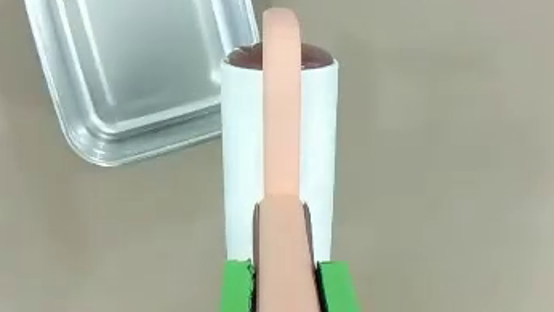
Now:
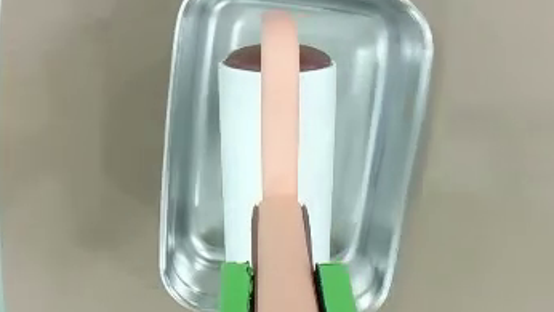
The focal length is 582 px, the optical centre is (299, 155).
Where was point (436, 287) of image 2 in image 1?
hidden
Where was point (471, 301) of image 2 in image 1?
[363, 86]
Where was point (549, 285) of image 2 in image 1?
[429, 49]
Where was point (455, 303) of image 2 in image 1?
[349, 93]
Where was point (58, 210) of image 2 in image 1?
out of view
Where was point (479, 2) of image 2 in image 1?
out of view
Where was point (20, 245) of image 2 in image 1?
out of view
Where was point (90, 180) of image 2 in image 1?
out of view
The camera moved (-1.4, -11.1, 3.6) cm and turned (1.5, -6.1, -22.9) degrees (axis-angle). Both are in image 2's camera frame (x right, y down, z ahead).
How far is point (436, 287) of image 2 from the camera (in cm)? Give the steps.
Same point in image 1: hidden, so can't triangulate
Estimated depth: about 37.9 cm
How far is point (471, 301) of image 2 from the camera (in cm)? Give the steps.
Same point in image 1: (363, 86)
Lens distortion: too large to triangulate
Estimated depth: about 38.4 cm
